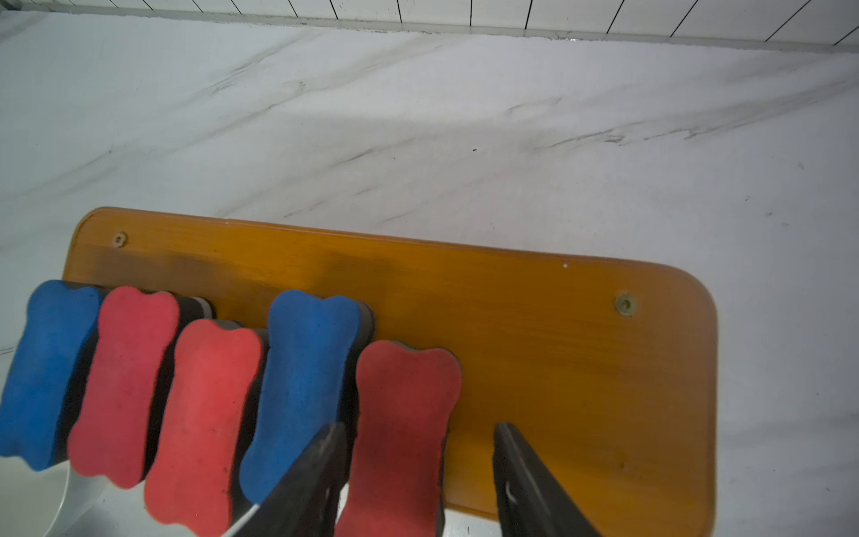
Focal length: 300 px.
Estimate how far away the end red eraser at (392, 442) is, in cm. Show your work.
Physical size ≈ 2.9 cm
Endpoints: (356, 438), (443, 449)
Apparent size = √((443 − 356)² + (449 − 438)²) = 88 px
Distance from the camera = focal length × physical size ÷ apparent size = 300 × 2.9 ÷ 88 = 9.9 cm
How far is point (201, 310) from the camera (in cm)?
13.7
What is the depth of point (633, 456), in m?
0.110
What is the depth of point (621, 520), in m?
0.107
